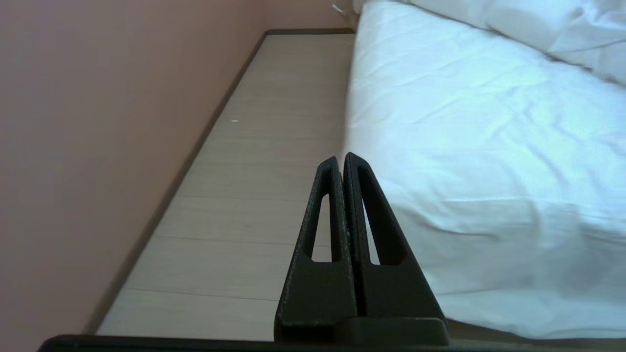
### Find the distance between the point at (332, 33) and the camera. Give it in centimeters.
about 231.6 centimeters

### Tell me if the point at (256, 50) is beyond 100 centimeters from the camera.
yes

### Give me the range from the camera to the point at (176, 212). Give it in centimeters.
about 120.6 centimeters

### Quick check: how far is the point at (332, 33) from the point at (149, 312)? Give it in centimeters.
about 209.7 centimeters

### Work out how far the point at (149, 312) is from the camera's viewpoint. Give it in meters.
about 0.940 meters

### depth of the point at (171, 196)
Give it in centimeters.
about 125.4 centimeters

